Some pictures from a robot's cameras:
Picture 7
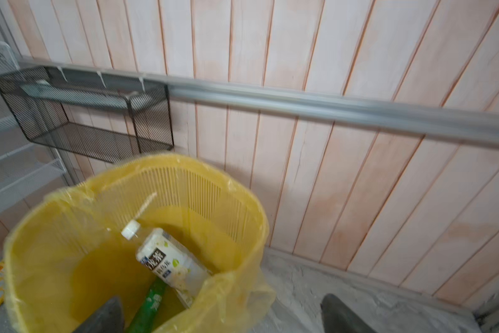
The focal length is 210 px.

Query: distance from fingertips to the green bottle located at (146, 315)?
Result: Approx. 329 millimeters
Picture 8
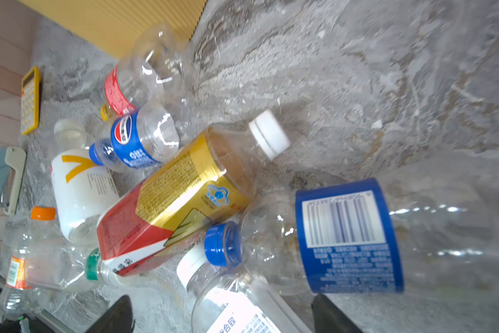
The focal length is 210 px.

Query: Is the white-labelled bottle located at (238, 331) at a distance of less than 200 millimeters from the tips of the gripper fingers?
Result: Yep
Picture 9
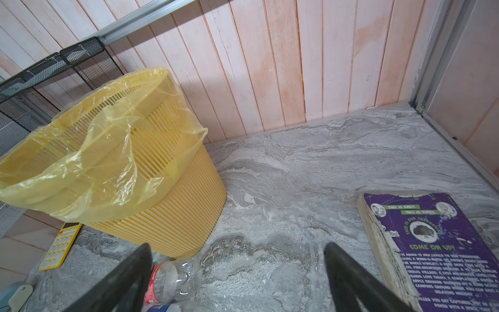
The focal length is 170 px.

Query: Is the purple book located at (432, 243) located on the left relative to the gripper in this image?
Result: Nope
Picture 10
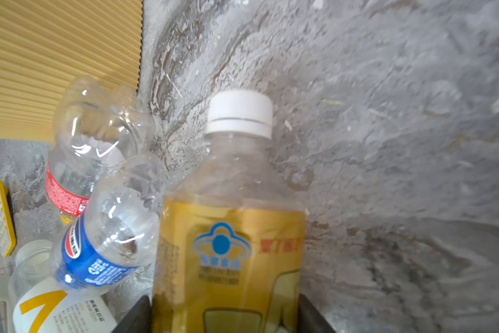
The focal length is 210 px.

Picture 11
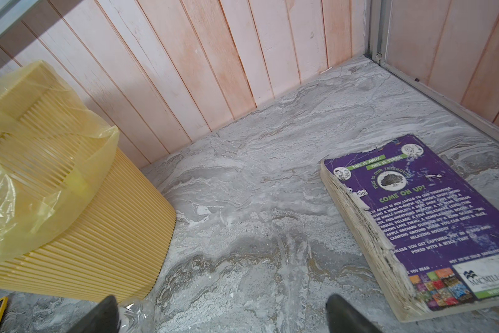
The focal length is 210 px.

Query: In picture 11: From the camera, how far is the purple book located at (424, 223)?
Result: Approx. 230 millimeters
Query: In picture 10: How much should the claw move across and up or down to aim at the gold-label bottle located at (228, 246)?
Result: Right by 3 millimeters, then up by 40 millimeters
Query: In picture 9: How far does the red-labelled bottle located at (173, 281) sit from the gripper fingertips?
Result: Approx. 281 millimeters
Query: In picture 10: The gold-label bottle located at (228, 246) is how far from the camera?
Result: Approx. 70 millimeters
